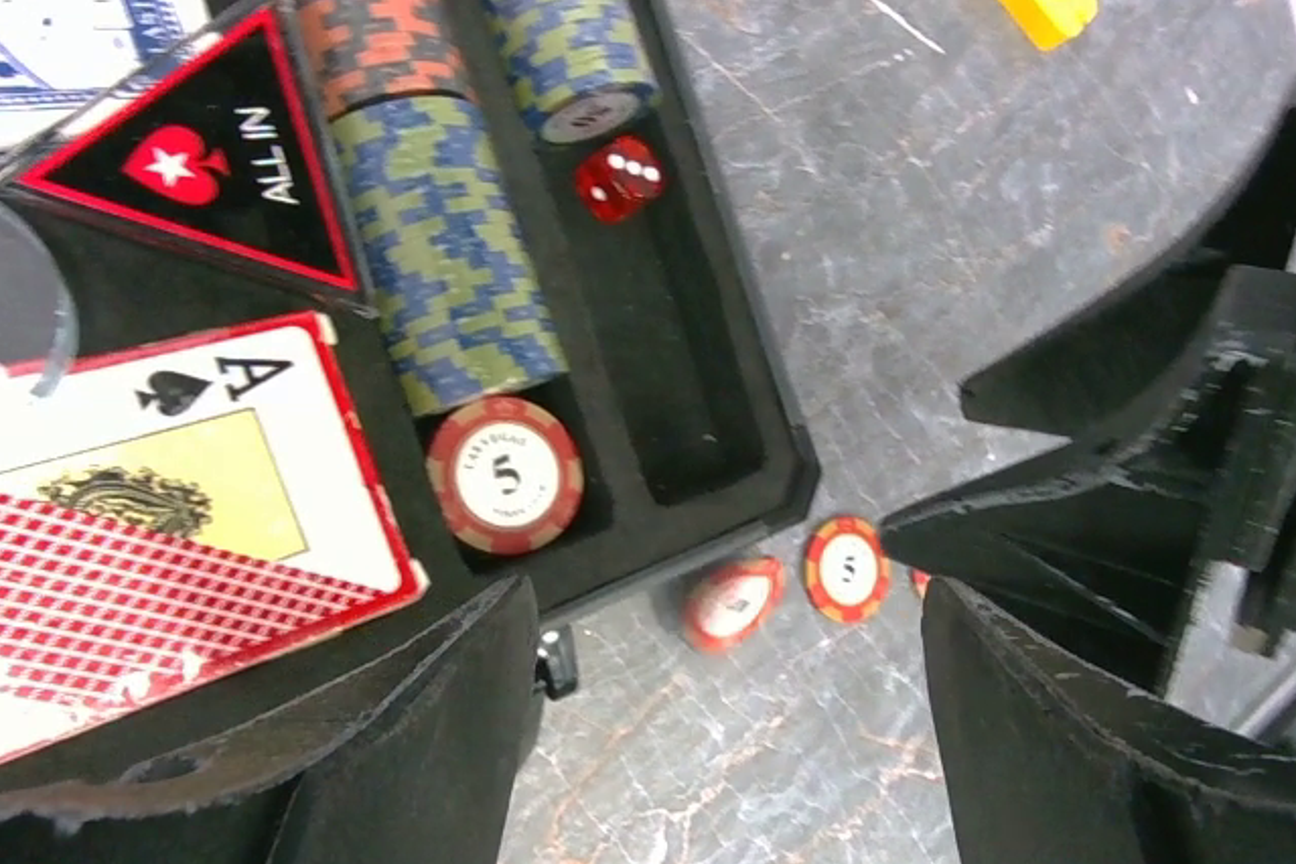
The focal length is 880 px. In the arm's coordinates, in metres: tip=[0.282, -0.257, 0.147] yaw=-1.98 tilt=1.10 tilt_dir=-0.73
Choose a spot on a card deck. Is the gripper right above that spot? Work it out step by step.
Card deck: at (110, 548)
Spot straight below the gripper: (563, 598)
Offset right in the picture ≈ -0.092 m
Offset up in the picture ≈ 0.009 m
Picture right, in the arm's axes = (cos(yaw), sin(yaw)) = (cos(-1.98), sin(-1.98)) = (-0.398, -0.917)
Picture up, in the arm's axes = (-sin(yaw), cos(yaw)) = (0.917, -0.398)
Move = offset right × picture right + offset up × picture up = -0.092 × (-0.398, -0.917) + 0.009 × (0.917, -0.398) = (0.045, 0.081) m
Goal = tip + move = (0.282, -0.257) + (0.045, 0.081) = (0.327, -0.176) m
Distance to move = √(0.045² + 0.081²) = 0.093 m
Lined up (within 0.02 m)? 0.093 ≥ 0.02, so no
